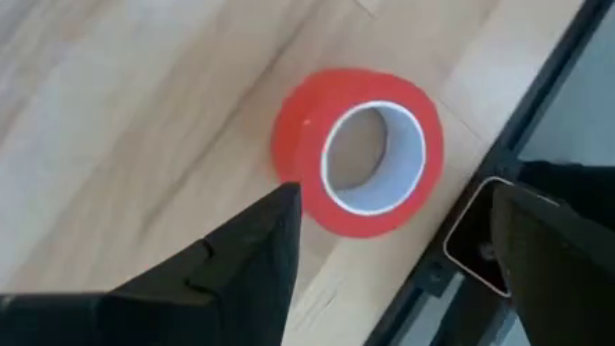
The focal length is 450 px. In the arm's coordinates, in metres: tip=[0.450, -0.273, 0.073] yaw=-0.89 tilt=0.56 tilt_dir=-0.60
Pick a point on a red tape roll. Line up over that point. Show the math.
Red tape roll: pixel (363, 211)
Where the gripper would land: (318, 157)
Offset right in the picture ~ 0.017 m
Offset up in the picture ~ -0.022 m
Picture right, in the arm's axes = (cos(yaw), sin(yaw)) = (cos(-0.89), sin(-0.89)) = (0.629, -0.777)
Picture up, in the arm's axes = (-sin(yaw), cos(yaw)) = (0.777, 0.629)
Move = offset right * picture right + offset up * picture up = 0.017 * (0.629, -0.777) + (-0.022) * (0.777, 0.629) = (-0.006, -0.027) m
Goal = tip + move = (0.450, -0.273) + (-0.006, -0.027) = (0.444, -0.300) m
Distance to move = sqrt((-0.006)**2 + (-0.027)**2) = 0.028 m
Lined up before the move (within 0.02 m)? 0.028 >= 0.02, so no
